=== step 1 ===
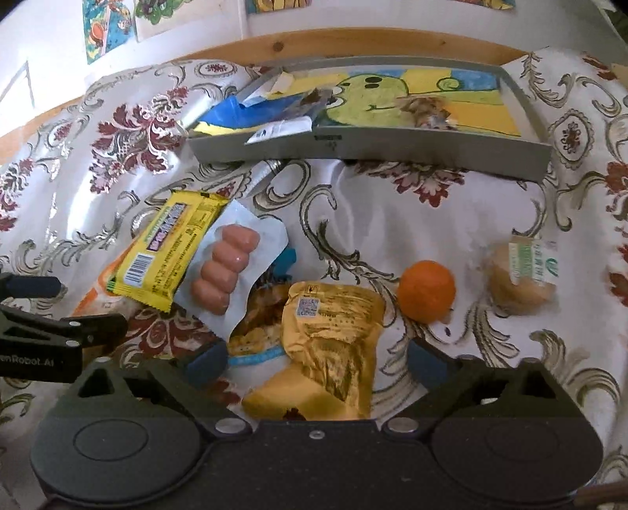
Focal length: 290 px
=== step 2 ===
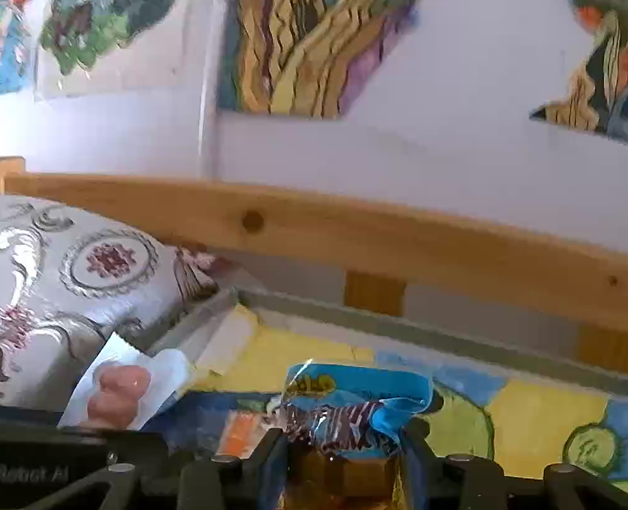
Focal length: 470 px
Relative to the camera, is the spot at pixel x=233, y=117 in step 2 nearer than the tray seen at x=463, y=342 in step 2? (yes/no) No
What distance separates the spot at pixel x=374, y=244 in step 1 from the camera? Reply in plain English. It's about 207 millimetres away.
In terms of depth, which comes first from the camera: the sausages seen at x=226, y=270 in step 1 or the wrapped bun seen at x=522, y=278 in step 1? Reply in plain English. The wrapped bun is closest.
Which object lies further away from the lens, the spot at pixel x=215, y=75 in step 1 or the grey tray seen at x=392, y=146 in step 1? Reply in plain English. I'd go with the spot at pixel x=215, y=75 in step 1.
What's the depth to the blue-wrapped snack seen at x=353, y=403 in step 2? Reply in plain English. About 138 millimetres.
